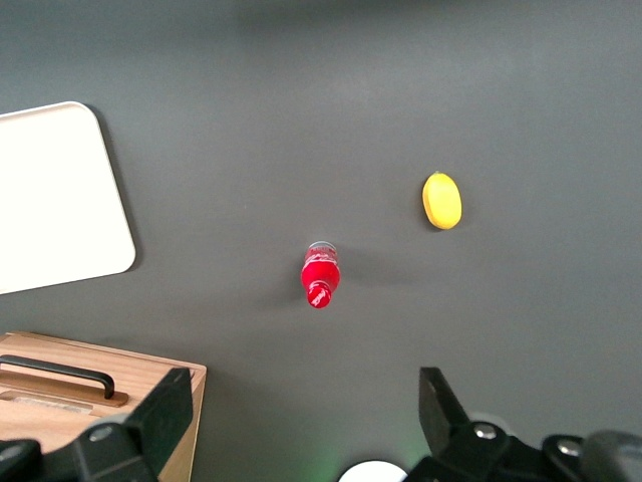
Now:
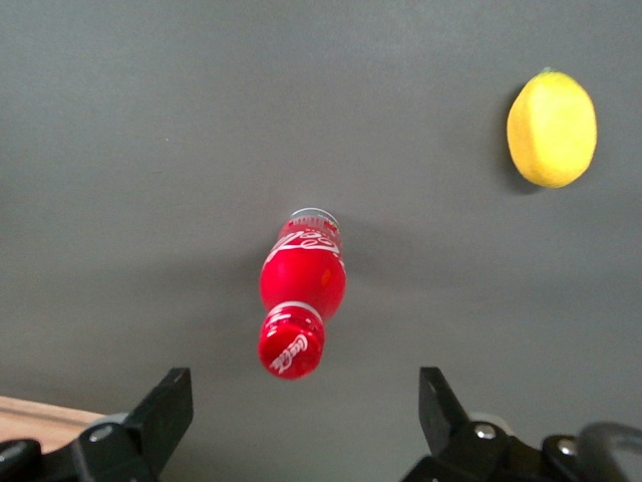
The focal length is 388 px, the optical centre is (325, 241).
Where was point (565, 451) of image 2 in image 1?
on the gripper
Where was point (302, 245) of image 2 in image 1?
[320, 260]
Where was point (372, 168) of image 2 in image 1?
[353, 220]
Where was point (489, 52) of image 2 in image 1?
[410, 162]
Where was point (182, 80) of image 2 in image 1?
[255, 178]
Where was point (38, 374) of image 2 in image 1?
[168, 337]
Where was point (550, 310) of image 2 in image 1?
[455, 295]
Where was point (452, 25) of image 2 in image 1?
[391, 149]
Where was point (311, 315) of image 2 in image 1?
[325, 284]
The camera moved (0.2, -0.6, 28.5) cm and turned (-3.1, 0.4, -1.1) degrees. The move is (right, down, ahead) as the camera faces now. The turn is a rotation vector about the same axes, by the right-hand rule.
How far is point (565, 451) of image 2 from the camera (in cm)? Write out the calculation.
In image 1: it moves with the camera, so can't triangulate
Estimated depth ≈ 8.6 cm
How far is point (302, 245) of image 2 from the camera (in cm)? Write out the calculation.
In image 1: (320, 260)
Lens distortion: small
Corrected for the turn = (320, 260) rotated by (3.1, -0.4, 1.1) degrees = (317, 239)
Shift in x = 317 - 302 = 15 px
Pixels from centre = 317 - 325 = -8 px
Depth = (focal length * move right - pixels from centre * move ahead) / shift = (388 * 0.2 - (-8) * 28.5) / 15 = (77.6 - (-228)) / 15 = 305.6 / 15 = 20.4 cm
